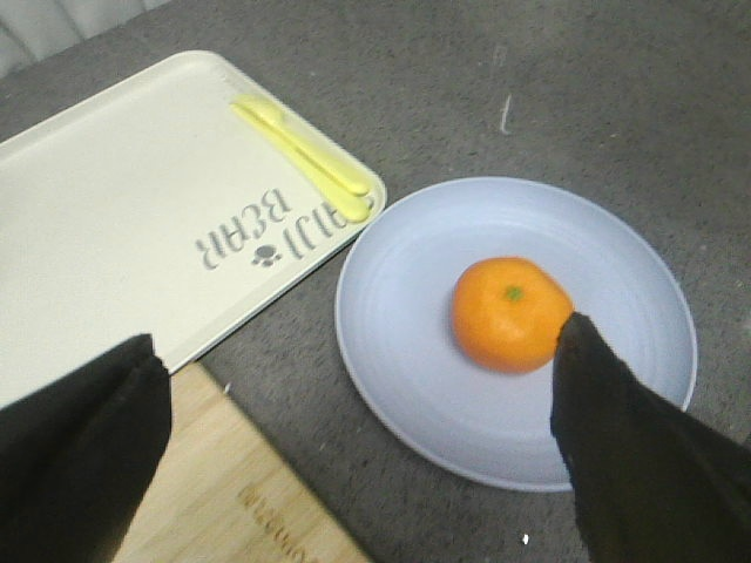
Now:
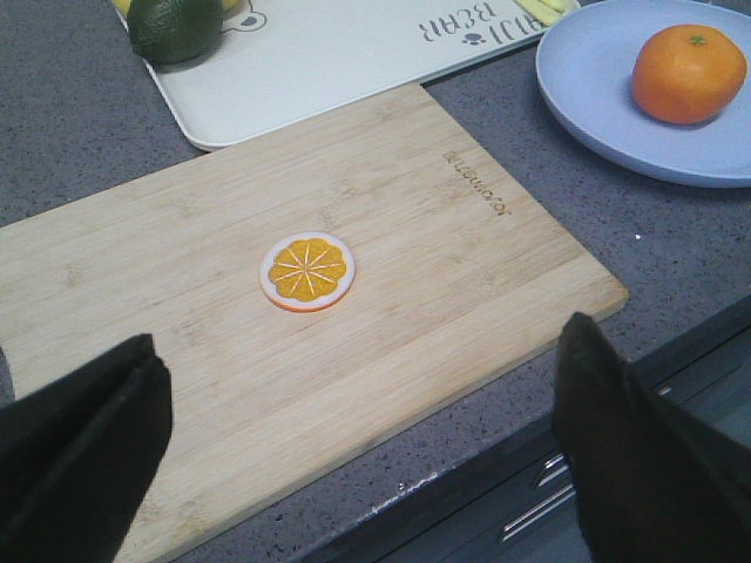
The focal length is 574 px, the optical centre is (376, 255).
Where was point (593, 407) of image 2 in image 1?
on the gripper
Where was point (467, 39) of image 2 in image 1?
[258, 257]
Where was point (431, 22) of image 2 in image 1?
[211, 235]
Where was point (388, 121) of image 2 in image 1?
hidden
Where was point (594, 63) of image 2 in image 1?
[407, 278]
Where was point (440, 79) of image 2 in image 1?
[230, 335]
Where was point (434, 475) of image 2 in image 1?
out of view
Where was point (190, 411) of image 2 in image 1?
out of view
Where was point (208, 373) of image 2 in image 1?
out of view
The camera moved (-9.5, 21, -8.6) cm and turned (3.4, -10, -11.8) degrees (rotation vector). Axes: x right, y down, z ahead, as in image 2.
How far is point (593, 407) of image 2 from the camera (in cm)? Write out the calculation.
In image 1: it moves with the camera, so can't triangulate
Depth by eye ~ 9.2 cm
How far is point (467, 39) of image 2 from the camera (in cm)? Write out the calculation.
In image 1: (258, 257)
Lens distortion: small
Without the rotation = (258, 257) rotated by (-3.4, 10, 11.8) degrees = (358, 277)
Shift in y = 277 - 39 = 238 px
Pixels from centre = 277 - 255 = 22 px
Depth = (focal length * move down - pixels from centre * move ahead) / shift = (574 * 21 - 22 * (-8.6)) / 238 = (12054 - (-189.2)) / 238 = 12243.2 / 238 = 51.4 cm
